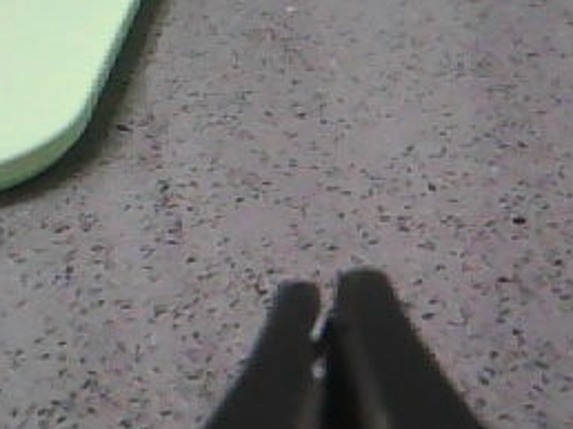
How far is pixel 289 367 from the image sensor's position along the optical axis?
95 millimetres

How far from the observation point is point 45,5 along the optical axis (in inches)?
16.14

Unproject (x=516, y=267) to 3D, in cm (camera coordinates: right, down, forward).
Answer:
(5.4, 1.2, 26.1)

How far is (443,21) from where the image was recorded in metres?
0.378

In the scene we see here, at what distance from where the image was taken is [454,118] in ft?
1.056

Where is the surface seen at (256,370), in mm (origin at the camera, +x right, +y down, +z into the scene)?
(-2, 13, 95)

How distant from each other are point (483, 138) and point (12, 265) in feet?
0.434

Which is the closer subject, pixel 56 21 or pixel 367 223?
pixel 367 223

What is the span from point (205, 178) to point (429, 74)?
3.42 inches

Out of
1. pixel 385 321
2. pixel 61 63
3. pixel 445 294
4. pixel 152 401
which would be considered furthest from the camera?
pixel 61 63

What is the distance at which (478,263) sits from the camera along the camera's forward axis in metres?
0.264

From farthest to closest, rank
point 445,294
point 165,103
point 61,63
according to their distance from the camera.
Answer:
point 61,63 → point 165,103 → point 445,294

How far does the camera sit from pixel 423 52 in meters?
0.360

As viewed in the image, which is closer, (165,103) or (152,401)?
(152,401)

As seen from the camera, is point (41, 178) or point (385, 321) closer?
point (385, 321)

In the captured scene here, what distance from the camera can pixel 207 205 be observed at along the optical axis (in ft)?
0.960

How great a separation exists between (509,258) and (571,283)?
16 mm

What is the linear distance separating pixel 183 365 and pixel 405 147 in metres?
0.100

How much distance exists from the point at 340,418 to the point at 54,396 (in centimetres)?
16.1

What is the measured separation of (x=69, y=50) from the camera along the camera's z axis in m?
0.376

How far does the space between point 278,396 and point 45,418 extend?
15.4 centimetres

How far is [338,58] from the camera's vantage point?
360 mm

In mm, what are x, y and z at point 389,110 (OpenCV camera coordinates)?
(31, -31, 328)
